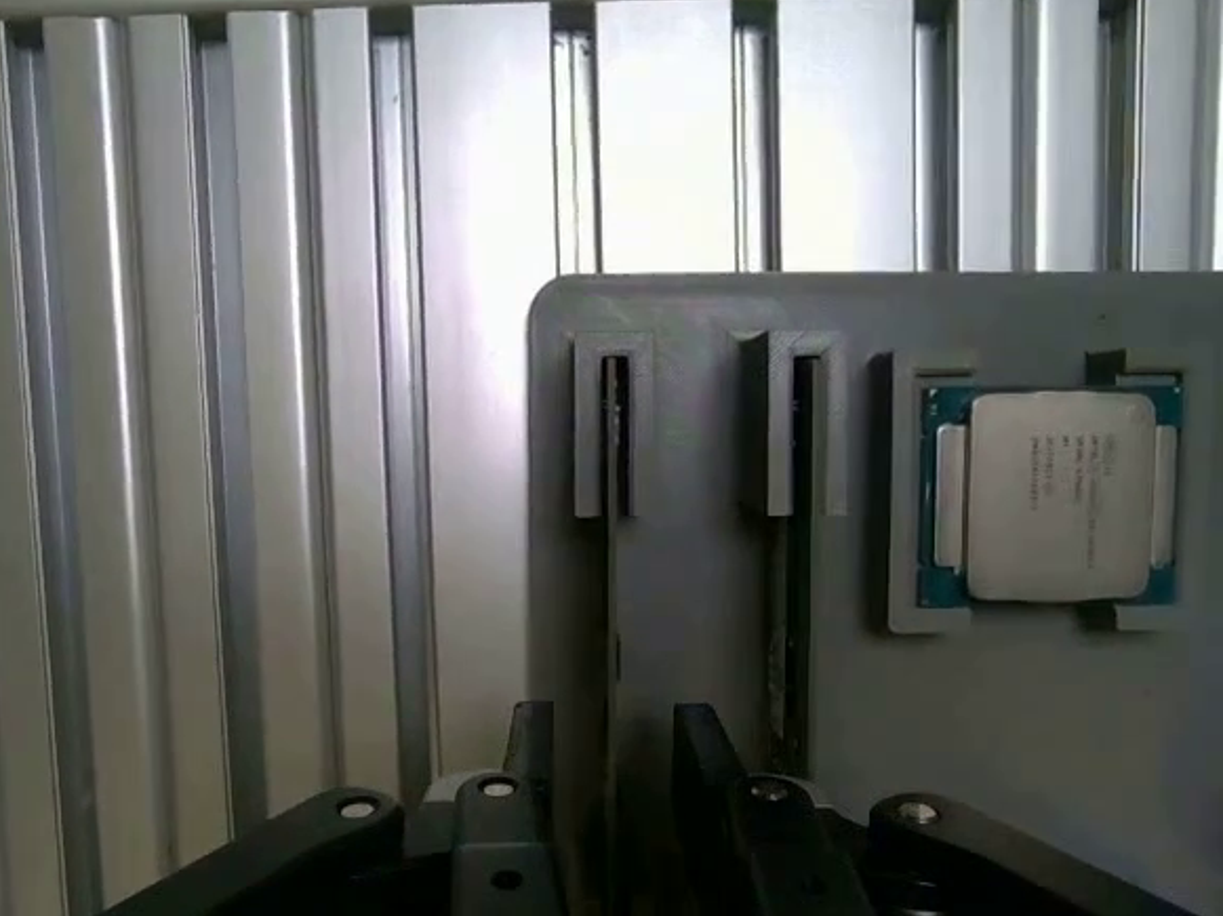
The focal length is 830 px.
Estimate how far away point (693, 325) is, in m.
0.18
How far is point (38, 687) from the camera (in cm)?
18.8
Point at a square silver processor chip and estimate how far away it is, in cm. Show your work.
Location: (1061, 460)
Edge pixels: (1060, 392), (1060, 601)
Apparent size = 601 − 392 = 209 px
True size ≈ 4.2 cm
Distance = focal length × true size ÷ apparent size = 830 × 4.2 ÷ 209 = 16.7 cm
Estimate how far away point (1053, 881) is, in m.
0.08
